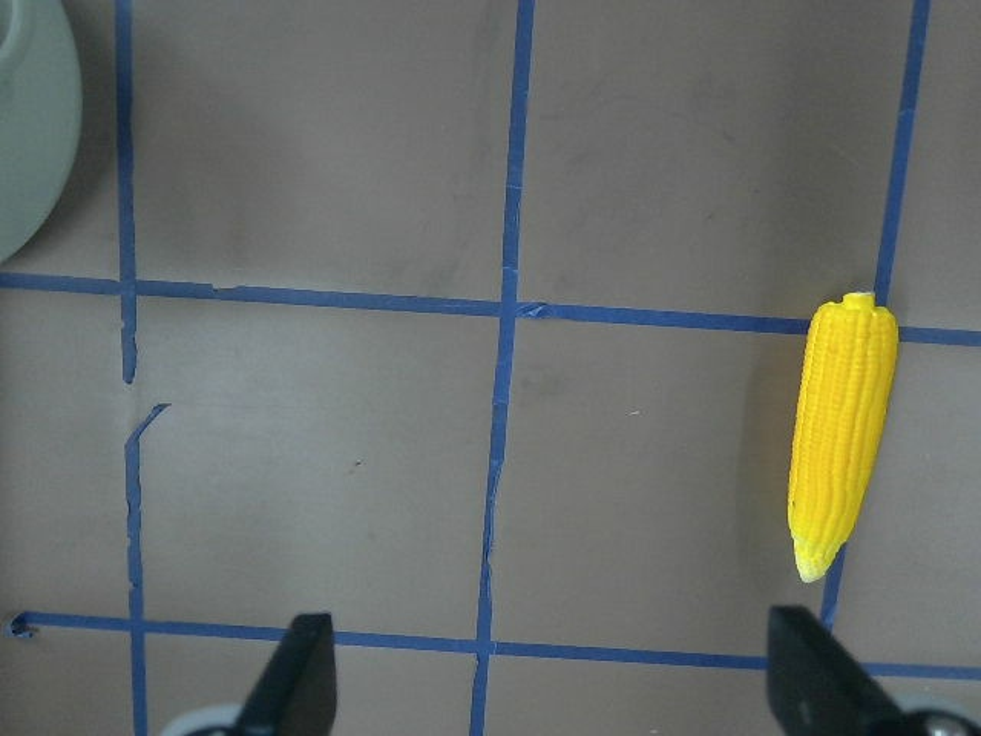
Which way is the corn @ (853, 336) from the fingertips, left or right, and how far (cm)? Answer in a sentence.
Answer: Lining my fingers up with the corn takes a sideways move of 19.5 cm to the right.
In the eye-in-hand camera, how far vertically is the corn from the gripper's approach line (cm)? Answer in a sentence.
Answer: Relative to where the jaws point in the wrist view, the corn is 5.1 cm up.
